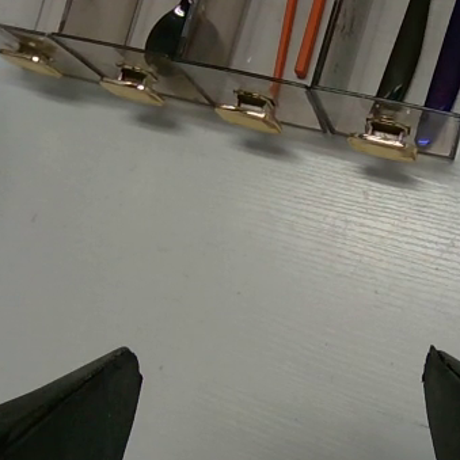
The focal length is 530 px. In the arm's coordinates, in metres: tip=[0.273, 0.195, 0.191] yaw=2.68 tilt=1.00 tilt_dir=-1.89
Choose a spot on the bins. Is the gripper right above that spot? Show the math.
Bins: pixel (303, 99)
Going straight down, the gripper lands at: (357, 359)
Error right in the image ~ -0.023 m
Error up in the image ~ 0.143 m
Image right, in the arm's axes = (cos(yaw), sin(yaw)) = (cos(2.68), sin(2.68)) = (-0.895, 0.445)
Image up, in the arm's axes = (-sin(yaw), cos(yaw)) = (-0.445, -0.895)
Move = error right * image right + error up * image up = -0.023 * (-0.895, 0.445) + 0.143 * (-0.445, -0.895) = (-0.043, -0.138) m
Target = tip + move = (0.273, 0.195) + (-0.043, -0.138) = (0.230, 0.057) m
Length of the move = sqrt((-0.043)**2 + (-0.138)**2) = 0.145 m
Lined up (within 0.02 m)? 0.145 >= 0.02, so no
